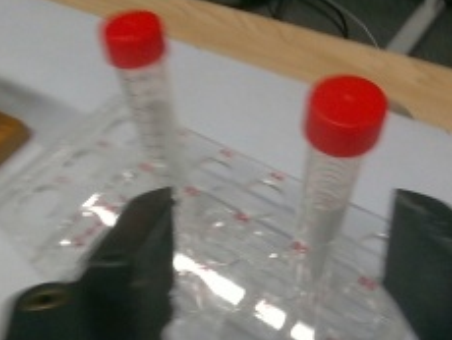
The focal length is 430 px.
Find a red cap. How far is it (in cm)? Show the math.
Location: (348, 101)
Opposite edges: (335, 156), (354, 78)
Span in pixels = √((354 - 335)² + (156 - 78)²) = 80 px
True span ≈ 2.1 cm
Depth = focal length · true span / span in pixels = 430 · 2.1 / 80 = 11.3 cm
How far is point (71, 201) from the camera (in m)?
0.17
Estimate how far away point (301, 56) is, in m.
0.37
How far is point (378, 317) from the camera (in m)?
0.13
